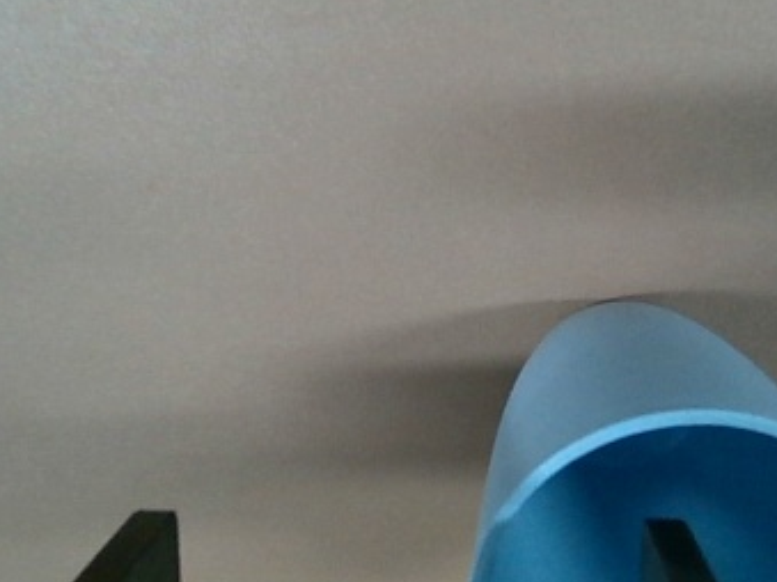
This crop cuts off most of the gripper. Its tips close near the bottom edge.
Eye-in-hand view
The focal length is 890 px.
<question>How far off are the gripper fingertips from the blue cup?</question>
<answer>Right now, the blue cup is 5.1 cm from the gripper tips.</answer>
